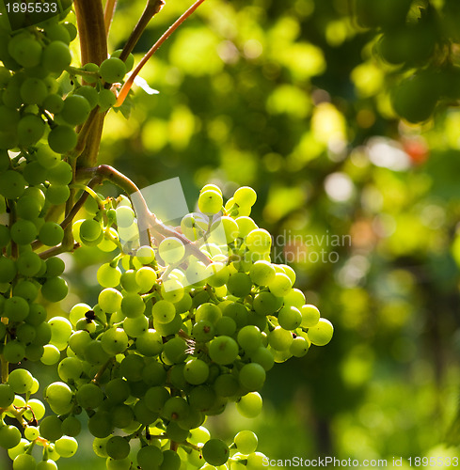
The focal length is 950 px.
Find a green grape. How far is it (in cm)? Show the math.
Position in the image: (56, 57)
Edge pixels: (53, 72), (59, 40)
Size in the image = sqrt((59 - 53)^2 + (72 - 40)^2) = 33 px
Actual size: about 1.4 cm
Distance = focal length * actual size / size in the image = 950 * 1.4 / 33 = 40.3 cm
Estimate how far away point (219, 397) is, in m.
0.43
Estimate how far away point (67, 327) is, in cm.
47.5
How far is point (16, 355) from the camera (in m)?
0.43
